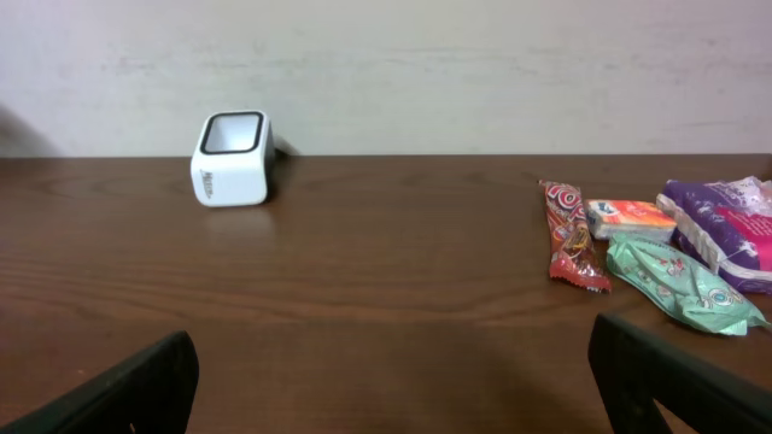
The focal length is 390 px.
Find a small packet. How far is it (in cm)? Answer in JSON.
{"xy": [690, 293], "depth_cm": 29.8}
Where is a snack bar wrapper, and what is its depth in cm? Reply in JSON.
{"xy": [574, 267], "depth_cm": 34.3}
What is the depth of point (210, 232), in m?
0.442
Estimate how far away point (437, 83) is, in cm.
55.5
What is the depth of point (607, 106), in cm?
55.7
